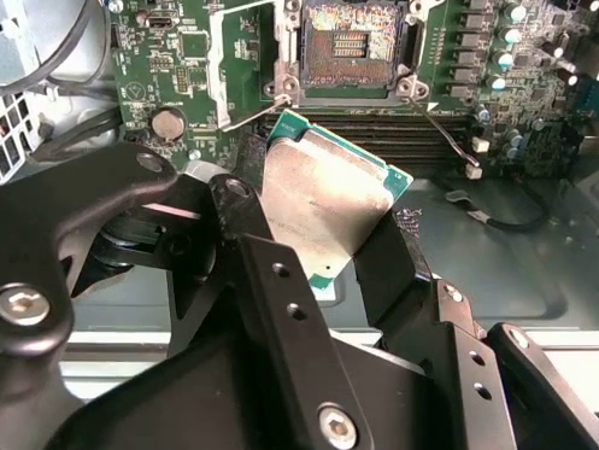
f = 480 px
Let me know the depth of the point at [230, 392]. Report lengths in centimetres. 6.9cm
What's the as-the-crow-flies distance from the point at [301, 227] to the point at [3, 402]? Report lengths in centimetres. 9.5cm
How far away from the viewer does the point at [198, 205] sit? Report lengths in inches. 4.4in
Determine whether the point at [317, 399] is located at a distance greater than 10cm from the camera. No
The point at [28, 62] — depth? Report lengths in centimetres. 20.6cm
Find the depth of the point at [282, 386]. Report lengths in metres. 0.066m
